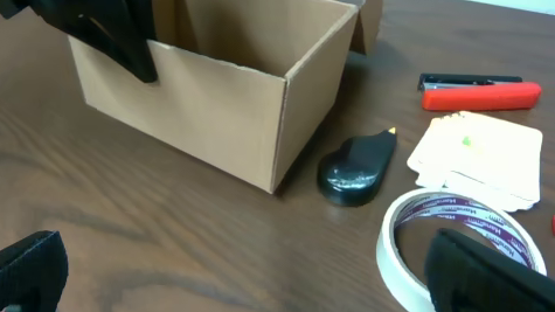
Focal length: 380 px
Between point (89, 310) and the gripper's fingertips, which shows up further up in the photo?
The gripper's fingertips
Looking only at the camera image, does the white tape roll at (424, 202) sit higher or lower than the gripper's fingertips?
Higher
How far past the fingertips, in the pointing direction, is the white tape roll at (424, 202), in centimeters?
~14.2 cm
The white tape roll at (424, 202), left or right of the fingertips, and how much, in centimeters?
12.4 cm to the right
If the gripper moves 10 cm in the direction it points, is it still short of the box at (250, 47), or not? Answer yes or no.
Yes
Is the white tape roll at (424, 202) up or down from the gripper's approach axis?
Down
